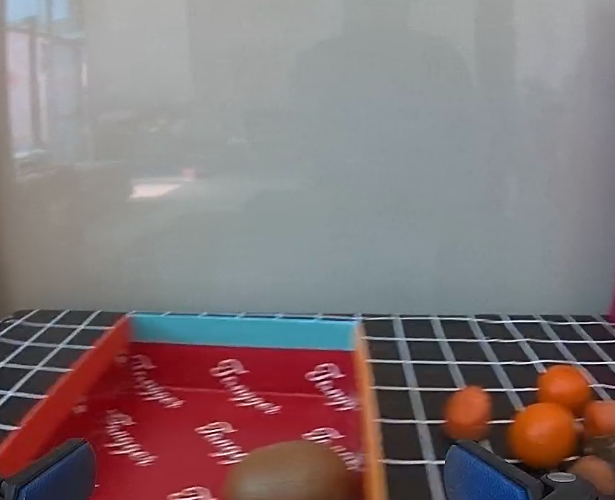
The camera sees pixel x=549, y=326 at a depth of 20.0 in.
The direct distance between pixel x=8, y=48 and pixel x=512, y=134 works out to 22.7 in.
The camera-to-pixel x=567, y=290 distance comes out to 22.3 in.
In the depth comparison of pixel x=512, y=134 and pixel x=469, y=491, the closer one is pixel x=469, y=491.
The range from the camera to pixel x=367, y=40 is 20.6 in.
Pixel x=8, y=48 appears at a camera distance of 20.9 in.
